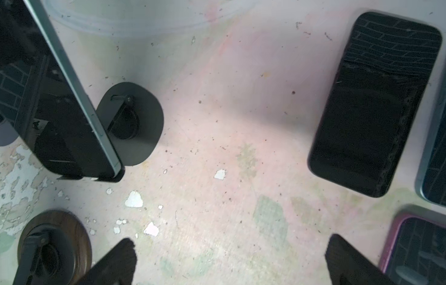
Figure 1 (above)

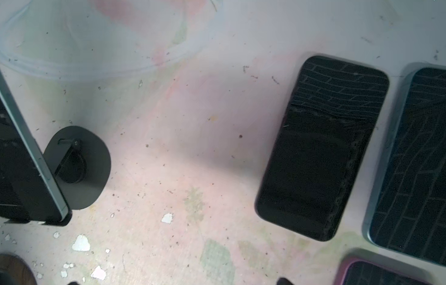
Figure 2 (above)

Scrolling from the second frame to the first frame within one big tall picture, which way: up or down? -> down
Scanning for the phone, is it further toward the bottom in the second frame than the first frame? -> yes
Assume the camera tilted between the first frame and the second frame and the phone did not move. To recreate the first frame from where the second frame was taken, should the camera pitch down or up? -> down
